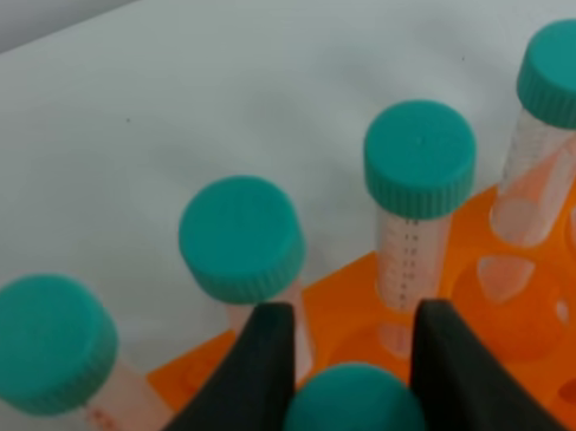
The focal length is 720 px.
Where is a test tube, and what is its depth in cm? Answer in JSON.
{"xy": [351, 413], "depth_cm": 10.3}
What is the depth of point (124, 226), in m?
0.280
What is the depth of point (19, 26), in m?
0.353
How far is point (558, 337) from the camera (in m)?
0.191
